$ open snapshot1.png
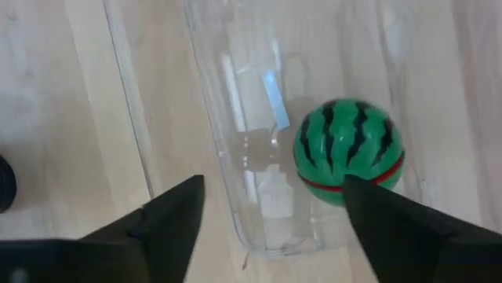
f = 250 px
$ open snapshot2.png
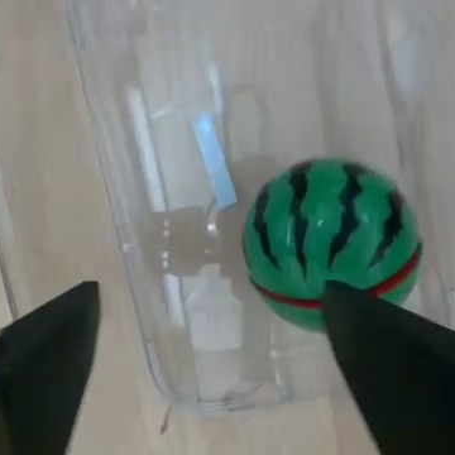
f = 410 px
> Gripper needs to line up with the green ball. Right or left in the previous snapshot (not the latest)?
right
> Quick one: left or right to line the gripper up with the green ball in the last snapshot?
right
